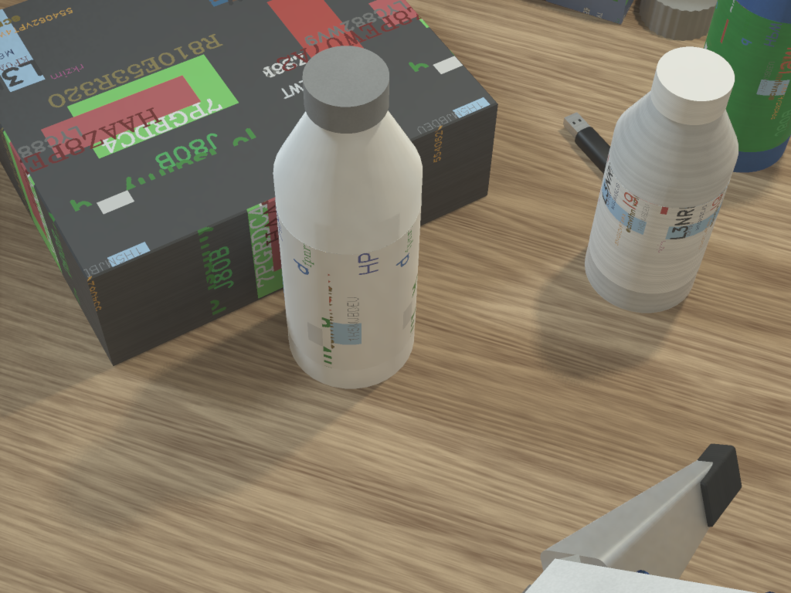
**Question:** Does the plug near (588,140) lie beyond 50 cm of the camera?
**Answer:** yes

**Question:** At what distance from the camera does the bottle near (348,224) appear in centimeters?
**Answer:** 45.2 cm

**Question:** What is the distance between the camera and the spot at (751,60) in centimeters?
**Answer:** 56.4 cm

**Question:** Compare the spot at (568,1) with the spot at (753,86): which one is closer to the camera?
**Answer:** the spot at (753,86)

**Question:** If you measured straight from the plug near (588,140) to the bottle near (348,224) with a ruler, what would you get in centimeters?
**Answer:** 20.7 cm

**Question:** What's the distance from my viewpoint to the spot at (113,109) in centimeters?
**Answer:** 55.0 cm

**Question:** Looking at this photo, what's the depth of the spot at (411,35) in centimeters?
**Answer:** 58.1 cm

